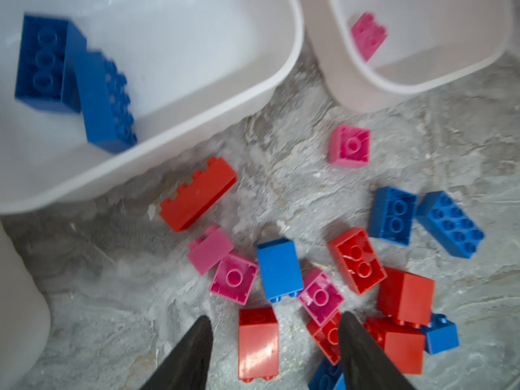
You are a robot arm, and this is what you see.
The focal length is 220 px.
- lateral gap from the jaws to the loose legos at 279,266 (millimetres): 6 right
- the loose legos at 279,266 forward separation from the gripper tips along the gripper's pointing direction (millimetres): 76
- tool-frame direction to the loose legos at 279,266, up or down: down
